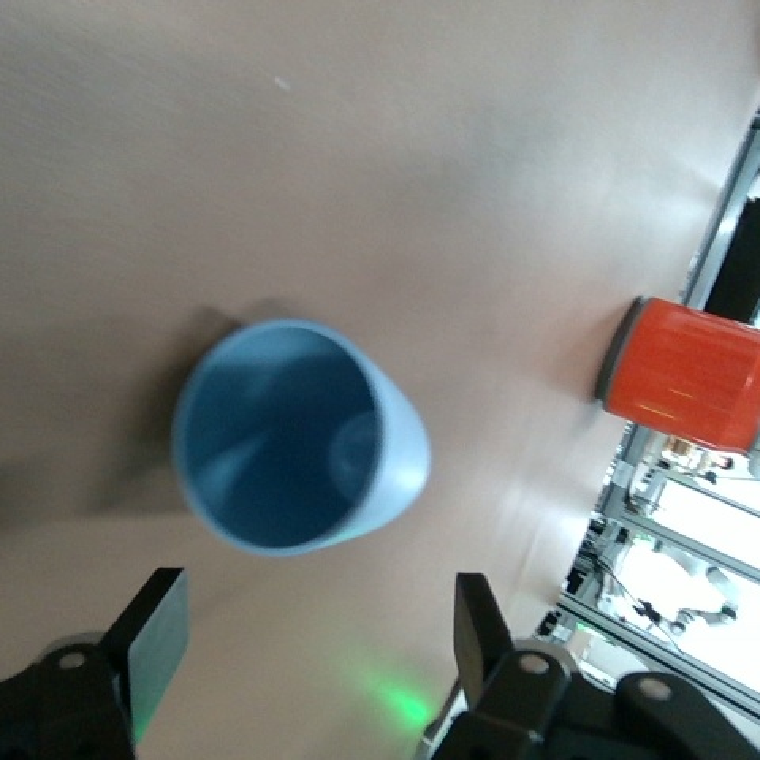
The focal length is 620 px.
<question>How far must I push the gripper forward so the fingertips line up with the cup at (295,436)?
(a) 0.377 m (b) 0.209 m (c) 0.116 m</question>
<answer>c</answer>
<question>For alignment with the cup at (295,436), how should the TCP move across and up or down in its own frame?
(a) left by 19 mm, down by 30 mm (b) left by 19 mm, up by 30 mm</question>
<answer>b</answer>
